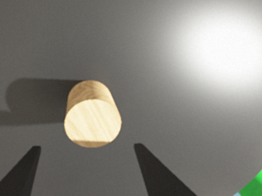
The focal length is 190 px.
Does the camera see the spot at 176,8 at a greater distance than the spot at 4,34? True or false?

True

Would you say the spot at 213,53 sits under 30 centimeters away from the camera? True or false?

True

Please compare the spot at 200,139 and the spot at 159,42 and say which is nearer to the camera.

The spot at 159,42

